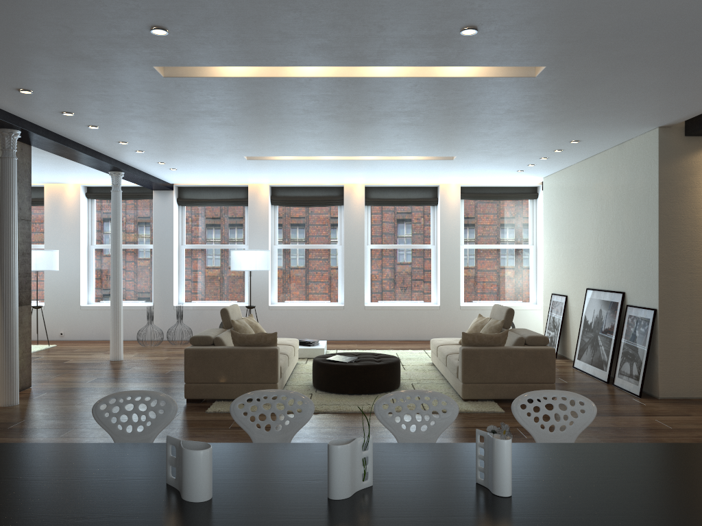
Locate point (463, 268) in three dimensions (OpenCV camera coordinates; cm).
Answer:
(223, 12, 1201)

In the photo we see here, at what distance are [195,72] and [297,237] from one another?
23.7 ft

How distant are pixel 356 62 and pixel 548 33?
137 cm

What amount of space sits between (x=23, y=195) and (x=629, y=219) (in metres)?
7.23

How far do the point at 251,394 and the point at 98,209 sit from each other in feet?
33.3

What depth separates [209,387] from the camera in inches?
254

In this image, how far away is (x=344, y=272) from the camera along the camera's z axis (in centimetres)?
1169

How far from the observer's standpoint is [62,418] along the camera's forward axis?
19.2 feet

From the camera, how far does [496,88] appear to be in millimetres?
5229

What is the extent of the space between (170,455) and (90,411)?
454 cm

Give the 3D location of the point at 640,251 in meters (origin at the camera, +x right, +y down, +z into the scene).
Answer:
(3.38, -0.14, 7.10)

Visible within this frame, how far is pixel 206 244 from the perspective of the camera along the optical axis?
12062 millimetres

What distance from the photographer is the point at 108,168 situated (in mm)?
9008

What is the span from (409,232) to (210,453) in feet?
33.8

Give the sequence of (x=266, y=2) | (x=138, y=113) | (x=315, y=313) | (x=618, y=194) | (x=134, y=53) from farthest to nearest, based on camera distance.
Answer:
(x=315, y=313) > (x=618, y=194) > (x=138, y=113) > (x=134, y=53) > (x=266, y=2)

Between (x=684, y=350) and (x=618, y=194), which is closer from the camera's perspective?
(x=684, y=350)

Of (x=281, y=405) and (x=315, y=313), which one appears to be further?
(x=315, y=313)

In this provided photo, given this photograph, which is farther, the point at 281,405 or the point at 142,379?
the point at 142,379

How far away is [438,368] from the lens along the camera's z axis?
27.0 feet

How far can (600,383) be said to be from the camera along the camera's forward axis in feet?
24.8

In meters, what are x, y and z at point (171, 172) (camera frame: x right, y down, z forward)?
(-2.97, -1.50, 10.04)

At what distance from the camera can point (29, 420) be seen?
5757 millimetres

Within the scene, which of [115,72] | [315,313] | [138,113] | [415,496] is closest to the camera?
[415,496]
